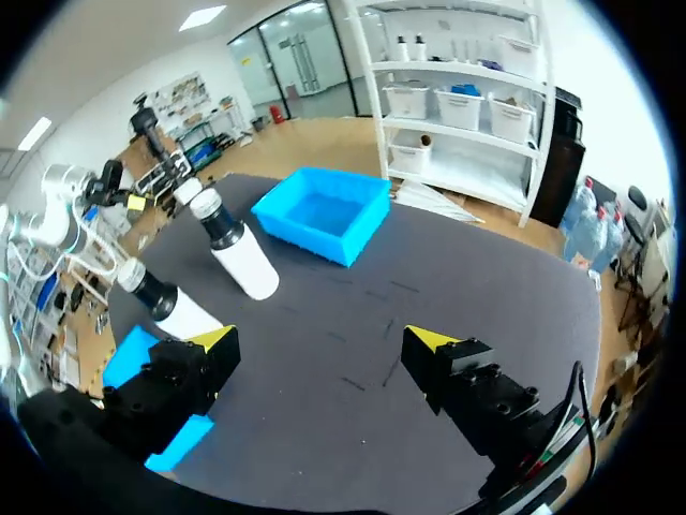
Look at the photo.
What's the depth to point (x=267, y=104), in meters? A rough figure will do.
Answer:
Approx. 3.94 m.
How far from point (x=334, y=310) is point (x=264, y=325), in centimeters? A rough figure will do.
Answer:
Approx. 12 cm.
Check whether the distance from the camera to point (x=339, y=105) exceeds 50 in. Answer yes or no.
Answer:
Yes.
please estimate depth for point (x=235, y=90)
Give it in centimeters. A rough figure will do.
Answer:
Approx. 368 cm.
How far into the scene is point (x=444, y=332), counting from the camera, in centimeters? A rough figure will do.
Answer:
Approx. 27 cm.
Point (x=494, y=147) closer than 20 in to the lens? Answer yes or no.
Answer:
No.
